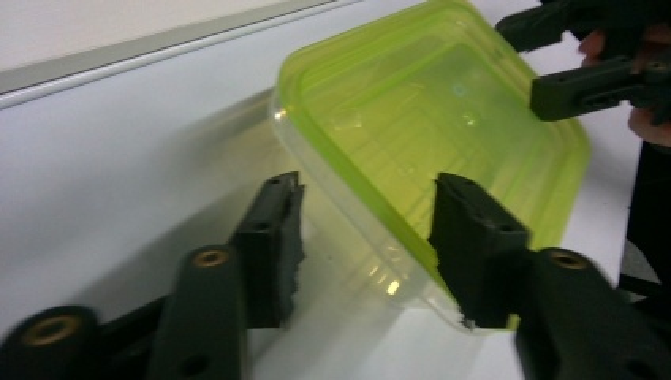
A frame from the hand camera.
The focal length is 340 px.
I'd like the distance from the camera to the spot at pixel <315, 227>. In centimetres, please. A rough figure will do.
14 centimetres
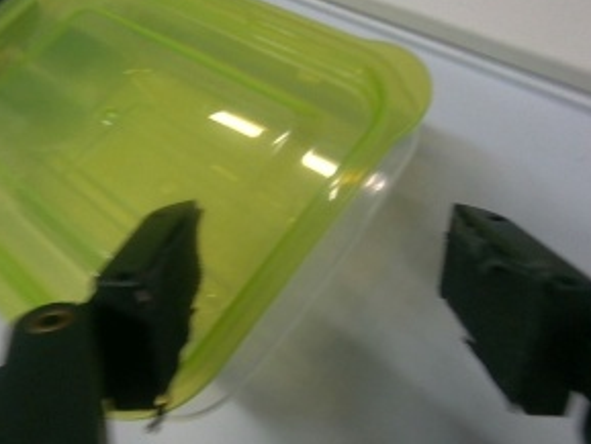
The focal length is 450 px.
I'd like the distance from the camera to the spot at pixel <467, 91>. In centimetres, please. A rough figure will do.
17 centimetres
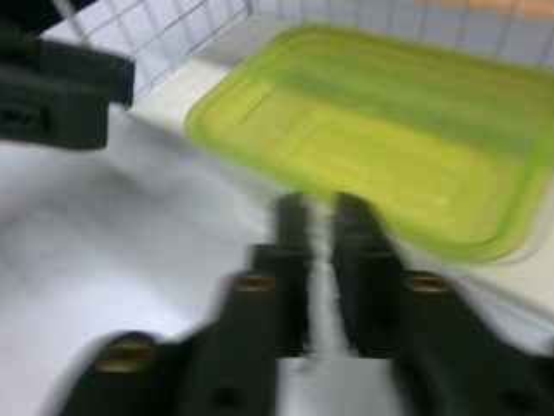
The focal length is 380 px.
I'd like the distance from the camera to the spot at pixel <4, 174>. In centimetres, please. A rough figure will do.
28 centimetres
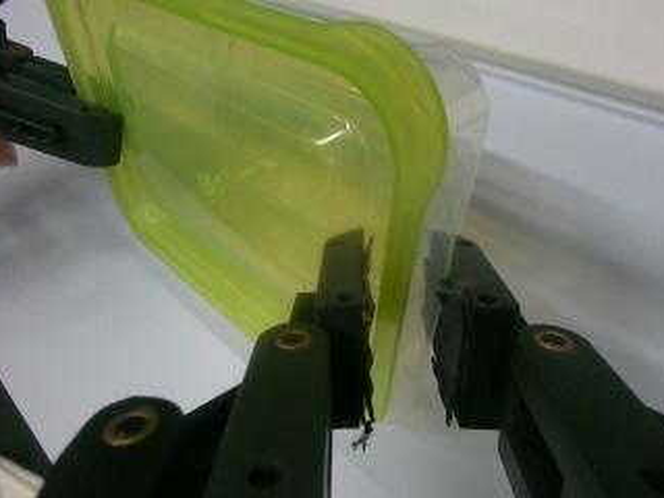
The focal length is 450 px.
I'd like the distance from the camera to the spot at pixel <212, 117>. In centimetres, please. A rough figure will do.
15 centimetres
